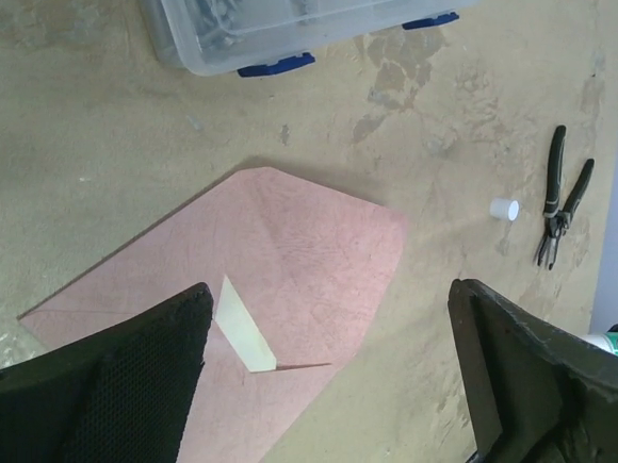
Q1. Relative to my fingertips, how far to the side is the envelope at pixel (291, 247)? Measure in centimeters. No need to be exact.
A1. 3 to the left

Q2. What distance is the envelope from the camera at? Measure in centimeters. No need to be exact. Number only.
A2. 27

